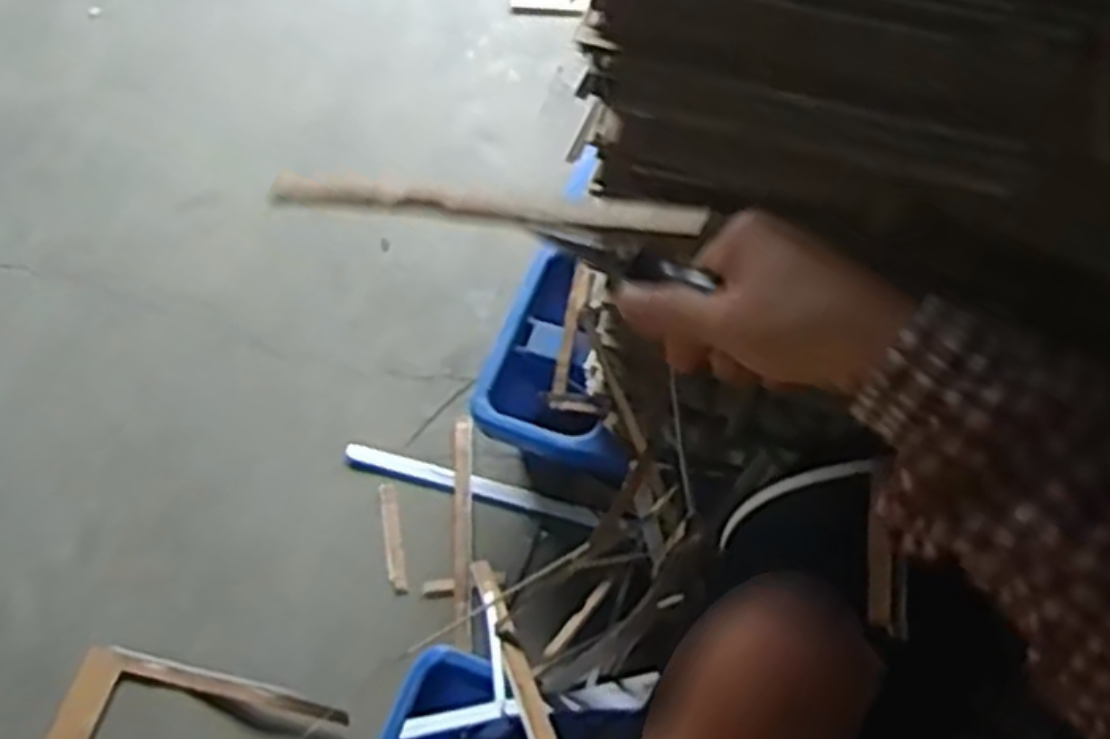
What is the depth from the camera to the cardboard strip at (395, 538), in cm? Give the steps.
Opposite edges: (384, 483), (400, 594)
True span parallel to the image plane ≈ 11.9 cm
Span in pixels = √((400 - 384)² + (594 - 483)²) = 112 px
Focal length ≈ 1000 px
Depth = focal length · true span / span in pixels = 1000 · 11.9 / 112 = 106.2 cm
